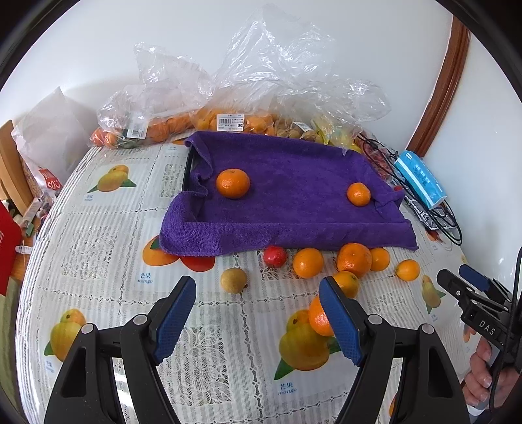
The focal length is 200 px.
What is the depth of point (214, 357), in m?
0.144
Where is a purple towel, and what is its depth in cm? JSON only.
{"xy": [293, 182], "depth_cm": 30.7}
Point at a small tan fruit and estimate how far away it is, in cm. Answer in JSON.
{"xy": [233, 280], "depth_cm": 17.8}
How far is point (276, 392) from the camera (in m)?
0.130
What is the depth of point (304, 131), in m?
0.383
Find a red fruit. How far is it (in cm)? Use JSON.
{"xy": [275, 256], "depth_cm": 20.0}
